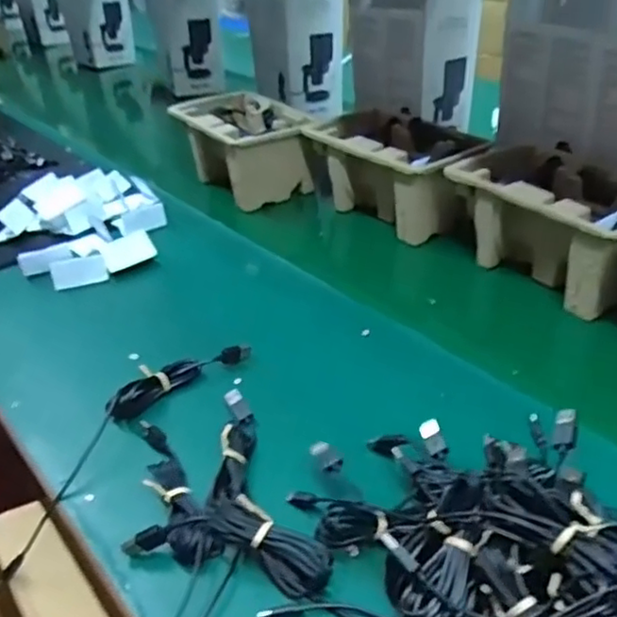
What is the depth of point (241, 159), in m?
0.924
